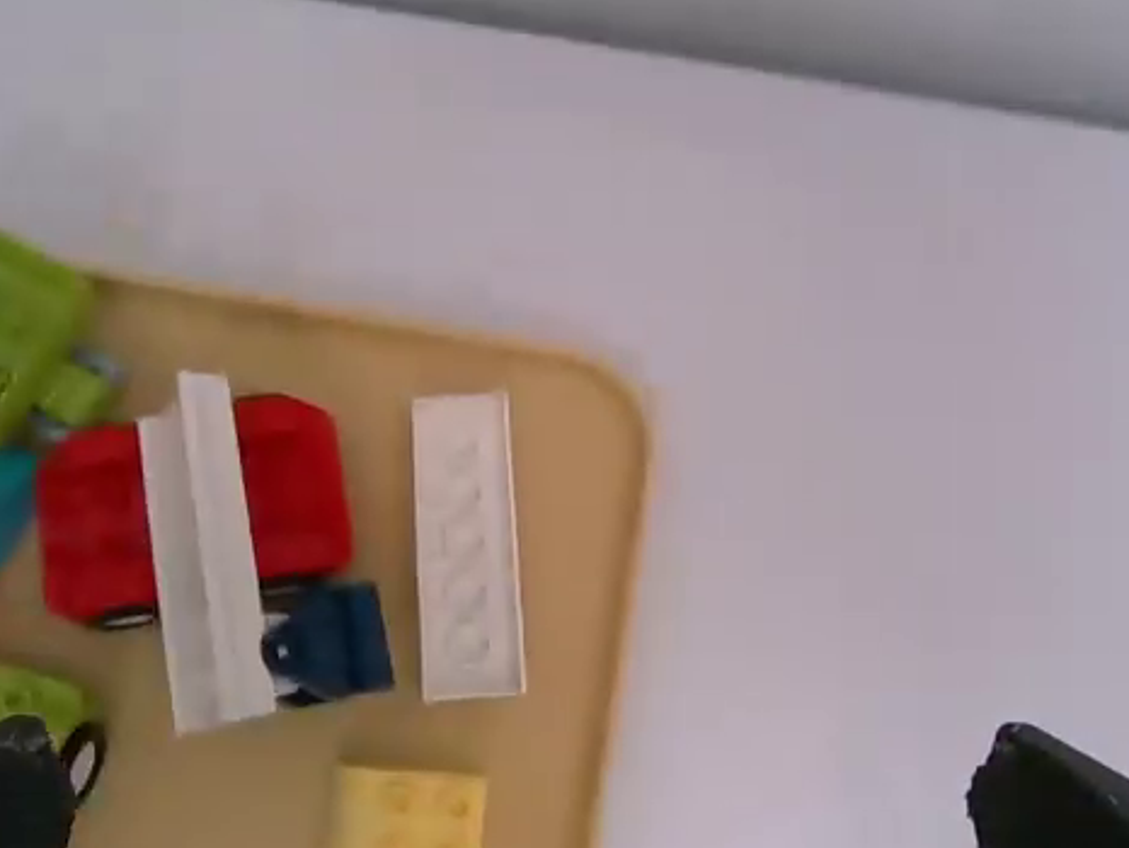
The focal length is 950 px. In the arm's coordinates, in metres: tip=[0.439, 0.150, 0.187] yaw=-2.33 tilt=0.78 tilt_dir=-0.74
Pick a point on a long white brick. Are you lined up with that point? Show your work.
Long white brick: pixel (468, 543)
Going straight down, the gripper lands at: (530, 754)
Offset right in the image: about -0.018 m
Offset up in the image: about 0.064 m
Image right, in the arm's axes = (cos(yaw), sin(yaw)) = (cos(-2.33), sin(-2.33)) = (-0.688, -0.725)
Image up, in the arm's axes = (-sin(yaw), cos(yaw)) = (0.725, -0.688)
Move = offset right * image right + offset up * image up = -0.018 * (-0.688, -0.725) + 0.064 * (0.725, -0.688) = (0.059, -0.031) m
Goal = tip + move = (0.439, 0.150) + (0.059, -0.031) = (0.498, 0.119) m
Length of the move = sqrt(0.059^2 + (-0.031)^2) = 0.067 m
Lined up (within 0.02 m)? 0.067 >= 0.02, so no
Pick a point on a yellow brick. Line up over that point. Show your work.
Yellow brick: pixel (413, 827)
Going straight down, the gripper lands at: (530, 754)
Offset right in the image: about -0.034 m
Offset up in the image: about -0.020 m
Image right, in the arm's axes = (cos(yaw), sin(yaw)) = (cos(-2.33), sin(-2.33)) = (-0.688, -0.725)
Image up, in the arm's axes = (-sin(yaw), cos(yaw)) = (0.725, -0.688)
Move = offset right * image right + offset up * image up = -0.034 * (-0.688, -0.725) + (-0.020) * (0.725, -0.688) = (0.009, 0.038) m
Goal = tip + move = (0.439, 0.150) + (0.009, 0.038) = (0.448, 0.188) m
Length of the move = sqrt(0.009^2 + 0.038^2) = 0.039 m
Already lined up (within 0.02 m)? 0.039 >= 0.02, so no
